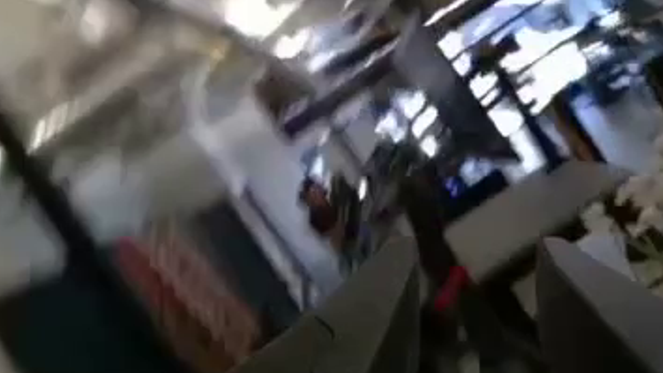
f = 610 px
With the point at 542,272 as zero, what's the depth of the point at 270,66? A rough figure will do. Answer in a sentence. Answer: The camera's distance to the point at 270,66 is greater than its distance to the point at 542,272 by 5.4 metres.
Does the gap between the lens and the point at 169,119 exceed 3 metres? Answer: yes
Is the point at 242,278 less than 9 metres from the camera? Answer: yes
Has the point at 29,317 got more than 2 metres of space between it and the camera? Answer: yes
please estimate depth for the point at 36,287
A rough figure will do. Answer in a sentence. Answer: Along the camera's viewing axis, the point at 36,287 is 3.5 metres out.
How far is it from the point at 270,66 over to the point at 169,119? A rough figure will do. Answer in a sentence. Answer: The segment joining the point at 270,66 and the point at 169,119 has a length of 1.0 metres.
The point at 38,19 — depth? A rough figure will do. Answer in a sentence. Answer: The point at 38,19 appears at a camera distance of 3.6 metres.
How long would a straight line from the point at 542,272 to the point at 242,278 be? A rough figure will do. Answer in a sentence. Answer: distance from the point at 542,272 to the point at 242,278 is roughly 5.4 metres
